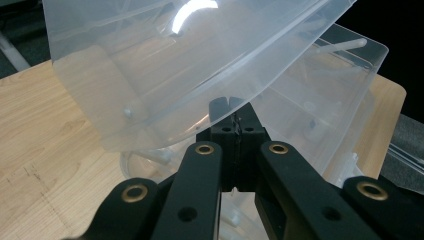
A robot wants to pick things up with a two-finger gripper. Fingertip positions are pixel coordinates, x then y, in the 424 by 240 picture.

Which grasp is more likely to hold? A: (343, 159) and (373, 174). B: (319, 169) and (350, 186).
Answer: B

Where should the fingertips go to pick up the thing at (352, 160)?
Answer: [[321, 165], [350, 183]]

